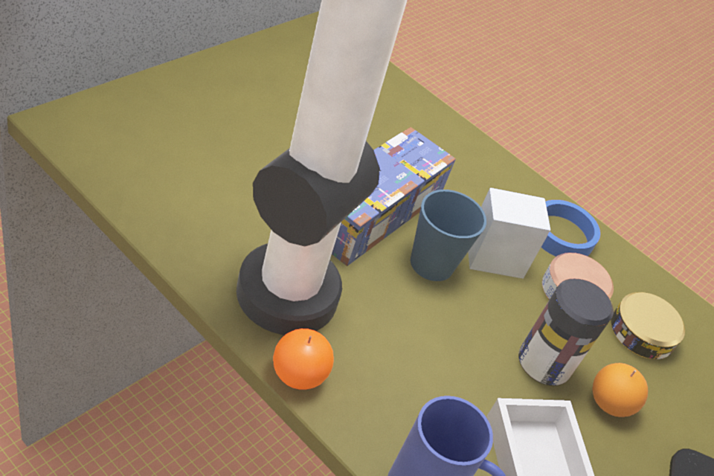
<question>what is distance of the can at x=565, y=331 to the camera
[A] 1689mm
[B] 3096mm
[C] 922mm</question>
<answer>[C] 922mm</answer>
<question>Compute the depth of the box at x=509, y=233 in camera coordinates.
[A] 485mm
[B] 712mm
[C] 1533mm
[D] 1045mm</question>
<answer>[D] 1045mm</answer>
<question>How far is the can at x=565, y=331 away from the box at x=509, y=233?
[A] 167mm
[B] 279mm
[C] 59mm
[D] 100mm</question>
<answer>[A] 167mm</answer>
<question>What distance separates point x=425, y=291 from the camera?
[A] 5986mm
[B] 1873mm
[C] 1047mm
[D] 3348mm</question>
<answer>[C] 1047mm</answer>
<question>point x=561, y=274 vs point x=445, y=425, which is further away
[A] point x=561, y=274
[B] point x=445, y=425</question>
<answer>[A] point x=561, y=274</answer>
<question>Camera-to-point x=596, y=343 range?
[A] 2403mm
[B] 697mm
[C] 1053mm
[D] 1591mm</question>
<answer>[C] 1053mm</answer>
